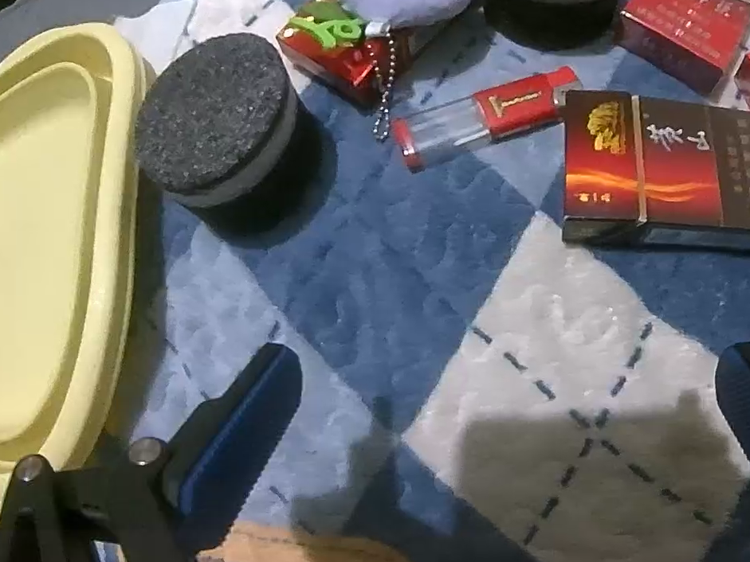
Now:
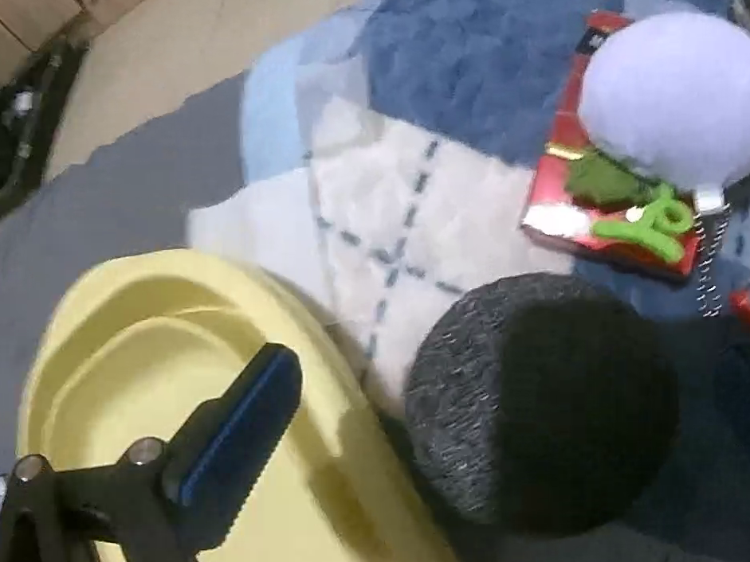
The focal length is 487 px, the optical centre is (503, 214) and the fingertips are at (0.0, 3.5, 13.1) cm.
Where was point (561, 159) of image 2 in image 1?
[315, 3]
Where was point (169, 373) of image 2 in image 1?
[51, 118]
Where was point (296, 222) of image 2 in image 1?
[171, 30]
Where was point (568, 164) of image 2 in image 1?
[316, 4]
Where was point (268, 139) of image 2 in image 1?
out of view
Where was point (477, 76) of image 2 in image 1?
out of view
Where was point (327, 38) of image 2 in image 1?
out of view
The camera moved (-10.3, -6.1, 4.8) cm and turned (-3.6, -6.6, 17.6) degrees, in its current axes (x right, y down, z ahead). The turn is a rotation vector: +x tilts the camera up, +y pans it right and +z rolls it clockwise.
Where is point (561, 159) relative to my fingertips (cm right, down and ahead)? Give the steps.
Same point in image 1: (315, 3)
Lens distortion: too large to triangulate
Depth ≈ 14.4 cm
Right of the camera = (x - centre x) · depth / focal length = (561 - 503) · 14.4 / 487 = 1.7 cm
Down from the camera = (y - centre y) · depth / focal length = (159 - 214) · 14.4 / 487 = -1.6 cm
Offset = (right, down, depth) - fingertips = (1.7, -1.6, 14.4) - (0.0, 3.5, 13.1) = (1.7, -5.1, 1.3) cm
Would closing now pinch that exact spot? no
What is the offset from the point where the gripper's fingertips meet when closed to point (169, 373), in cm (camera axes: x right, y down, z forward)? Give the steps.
Same point in image 1: (51, 118)
Lens distortion: too large to triangulate
Depth ≈ 16.5 cm
Right of the camera ≈ -14.4 cm
Down from the camera ≈ 6.9 cm
Offset = (right, down, depth) - fingertips = (-14.4, 6.9, 16.5) - (0.0, 3.5, 13.1) = (-14.4, 3.4, 3.4) cm
Would closing now pinch that exact spot? no
